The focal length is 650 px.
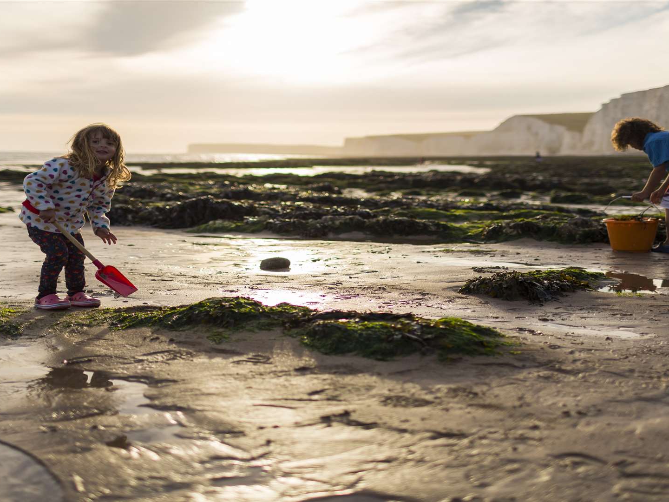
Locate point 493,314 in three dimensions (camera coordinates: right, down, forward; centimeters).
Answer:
(102, 41, 420)

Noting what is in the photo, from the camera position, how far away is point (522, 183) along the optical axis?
2205cm

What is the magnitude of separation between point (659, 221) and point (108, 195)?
19.6 ft

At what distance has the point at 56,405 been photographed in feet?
8.71

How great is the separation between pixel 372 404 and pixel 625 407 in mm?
995

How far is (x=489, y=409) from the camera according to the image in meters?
2.59

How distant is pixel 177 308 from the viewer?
13.2 feet

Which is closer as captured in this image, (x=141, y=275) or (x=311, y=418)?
(x=311, y=418)

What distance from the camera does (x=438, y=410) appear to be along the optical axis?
2586mm

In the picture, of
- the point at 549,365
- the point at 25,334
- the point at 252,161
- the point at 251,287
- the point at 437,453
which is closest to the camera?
the point at 437,453

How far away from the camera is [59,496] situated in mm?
1984

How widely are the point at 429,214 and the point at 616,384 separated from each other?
28.6 ft

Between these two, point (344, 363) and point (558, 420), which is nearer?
point (558, 420)

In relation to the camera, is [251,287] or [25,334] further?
[251,287]

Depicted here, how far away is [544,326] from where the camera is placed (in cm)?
390

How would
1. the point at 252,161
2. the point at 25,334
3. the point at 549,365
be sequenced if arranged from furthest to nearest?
the point at 252,161 > the point at 25,334 > the point at 549,365

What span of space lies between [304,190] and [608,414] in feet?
56.4

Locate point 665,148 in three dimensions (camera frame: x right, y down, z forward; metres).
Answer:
(3.52, -1.08, 6.99)

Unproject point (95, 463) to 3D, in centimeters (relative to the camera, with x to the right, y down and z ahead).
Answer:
(-80, 71, 217)

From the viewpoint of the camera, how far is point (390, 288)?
16.9 feet

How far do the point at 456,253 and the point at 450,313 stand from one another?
130 inches

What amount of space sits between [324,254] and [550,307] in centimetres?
334

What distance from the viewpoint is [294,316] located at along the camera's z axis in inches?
149
